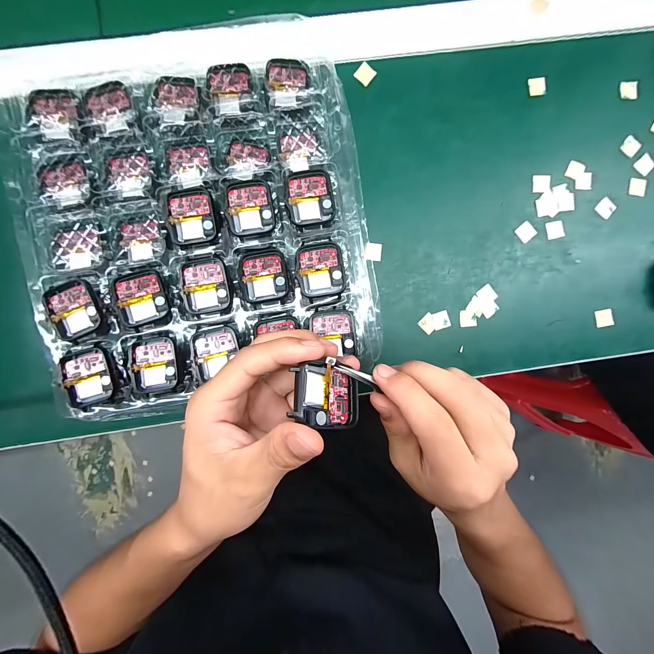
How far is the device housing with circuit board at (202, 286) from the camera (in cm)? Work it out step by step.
Opposite edges: (200, 259), (211, 313)
Physical size ≈ 4.4 cm
Apparent size = √((211 − 200)² + (313 − 259)²) = 55 px
Focal length ≈ 290 px
Depth = focal length × physical size ÷ apparent size = 290 × 4.4 ÷ 55 = 23.2 cm
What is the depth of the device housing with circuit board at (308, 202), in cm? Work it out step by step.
Opposite edges: (310, 171), (310, 226)
Physical size ≈ 4.5 cm
Apparent size = 226 − 171 = 55 px
Depth = focal length × physical size ÷ apparent size = 290 × 4.5 ÷ 55 = 23.7 cm
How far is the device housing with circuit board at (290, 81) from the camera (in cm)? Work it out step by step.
Opposite edges: (286, 59), (286, 109)
Physical size ≈ 4.2 cm
Apparent size = 109 − 59 = 50 px
Depth = focal length × physical size ÷ apparent size = 290 × 4.2 ÷ 50 = 24.4 cm
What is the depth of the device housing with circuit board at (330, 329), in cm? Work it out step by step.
Opposite edges: (310, 329), (354, 329)
Physical size ≈ 3.7 cm
Apparent size = 354 − 310 = 44 px
Depth = focal length × physical size ÷ apparent size = 290 × 3.7 ÷ 44 = 24.4 cm
